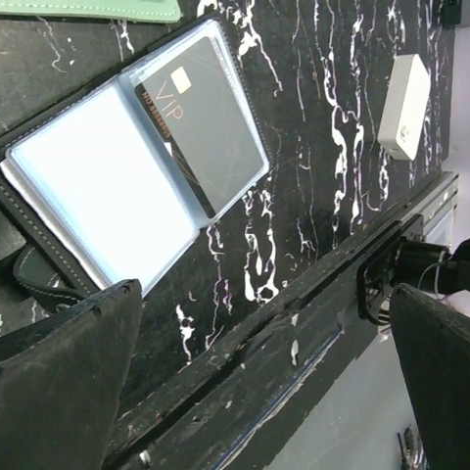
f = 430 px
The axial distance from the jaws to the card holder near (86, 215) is 4.8 cm.
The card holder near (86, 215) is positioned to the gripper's left.
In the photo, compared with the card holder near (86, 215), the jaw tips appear lower.
